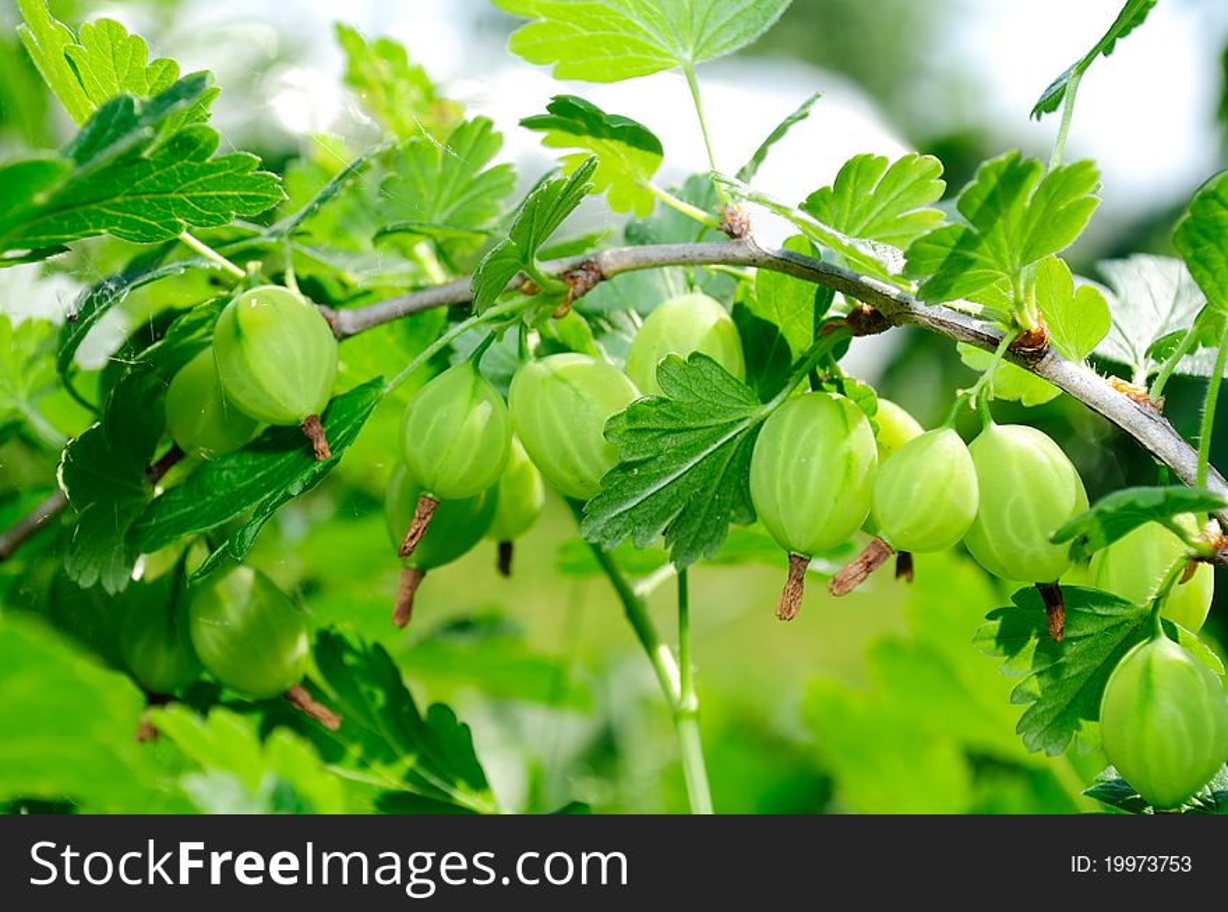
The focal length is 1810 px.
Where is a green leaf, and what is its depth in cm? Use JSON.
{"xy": [124, 458], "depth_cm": 25.1}
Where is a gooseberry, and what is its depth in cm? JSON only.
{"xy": [812, 481], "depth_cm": 21.9}
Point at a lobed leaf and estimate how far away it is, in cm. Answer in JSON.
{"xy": [678, 463], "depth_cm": 22.9}
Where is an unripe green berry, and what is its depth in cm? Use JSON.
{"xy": [1022, 504], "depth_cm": 21.7}
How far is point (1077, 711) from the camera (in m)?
0.229
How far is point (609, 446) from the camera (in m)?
0.232
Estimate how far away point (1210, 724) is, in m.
0.210
